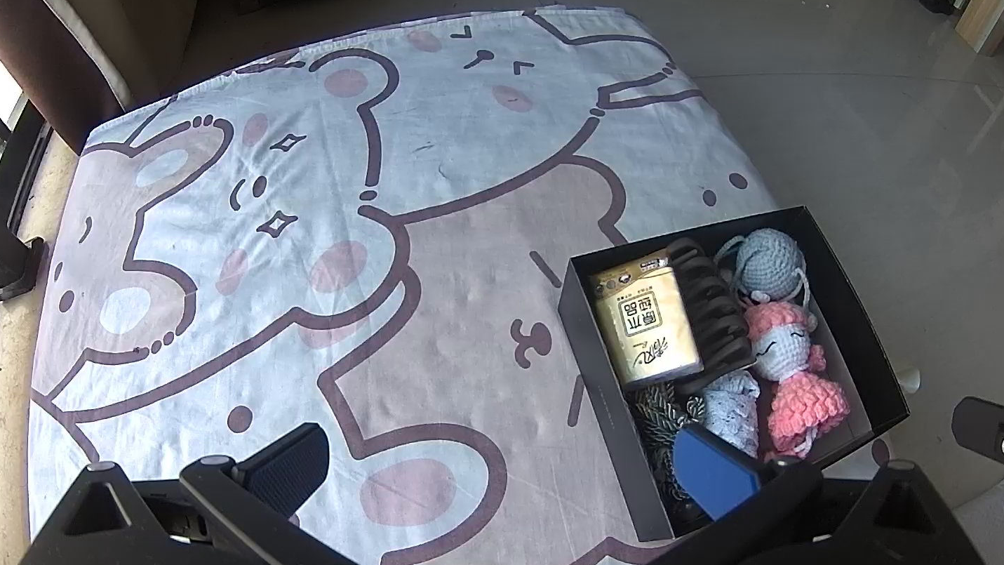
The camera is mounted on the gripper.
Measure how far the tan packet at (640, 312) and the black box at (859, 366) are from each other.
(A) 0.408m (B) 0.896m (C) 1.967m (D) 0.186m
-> (D) 0.186m
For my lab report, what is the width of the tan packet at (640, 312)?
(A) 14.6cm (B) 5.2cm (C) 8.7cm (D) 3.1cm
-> (B) 5.2cm
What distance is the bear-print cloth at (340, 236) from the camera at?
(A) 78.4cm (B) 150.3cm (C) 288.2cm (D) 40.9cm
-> (D) 40.9cm
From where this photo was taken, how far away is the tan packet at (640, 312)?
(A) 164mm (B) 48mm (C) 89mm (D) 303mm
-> (D) 303mm
